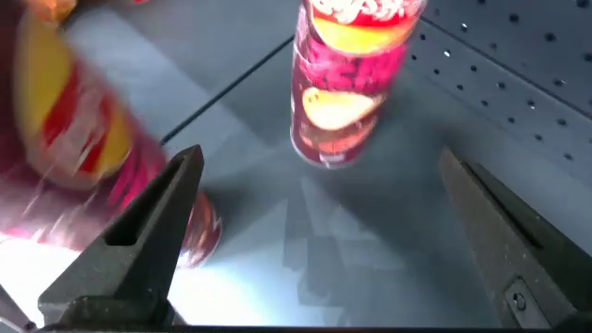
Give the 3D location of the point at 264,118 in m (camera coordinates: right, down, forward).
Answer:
(-0.029, -0.044, 0.281)

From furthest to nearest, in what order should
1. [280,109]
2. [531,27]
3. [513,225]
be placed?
[280,109] > [531,27] > [513,225]

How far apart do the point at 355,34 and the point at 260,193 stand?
152mm

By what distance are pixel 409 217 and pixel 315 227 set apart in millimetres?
76

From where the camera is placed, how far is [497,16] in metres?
0.20

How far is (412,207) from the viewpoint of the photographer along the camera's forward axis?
249mm

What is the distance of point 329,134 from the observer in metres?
0.21

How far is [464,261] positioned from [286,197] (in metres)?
0.14

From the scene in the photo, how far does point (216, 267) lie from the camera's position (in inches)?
8.96

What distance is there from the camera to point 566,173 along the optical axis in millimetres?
261

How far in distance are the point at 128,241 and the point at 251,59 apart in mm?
266

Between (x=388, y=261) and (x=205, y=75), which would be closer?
(x=388, y=261)

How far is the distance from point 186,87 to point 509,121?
0.29 metres

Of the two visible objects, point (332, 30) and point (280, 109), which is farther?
point (280, 109)

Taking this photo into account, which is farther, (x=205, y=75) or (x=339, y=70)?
(x=205, y=75)

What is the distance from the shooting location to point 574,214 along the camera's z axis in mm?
253

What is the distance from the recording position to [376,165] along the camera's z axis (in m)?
0.27

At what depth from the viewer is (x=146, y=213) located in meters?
0.09

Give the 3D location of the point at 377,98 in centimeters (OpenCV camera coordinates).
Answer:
(4.7, -3.9, 17.6)

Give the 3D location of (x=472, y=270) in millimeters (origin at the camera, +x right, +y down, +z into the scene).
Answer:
(132, 78, 229)

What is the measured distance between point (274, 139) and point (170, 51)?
0.494 ft

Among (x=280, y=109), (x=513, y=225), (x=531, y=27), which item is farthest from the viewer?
(x=280, y=109)

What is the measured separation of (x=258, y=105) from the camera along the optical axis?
0.942ft
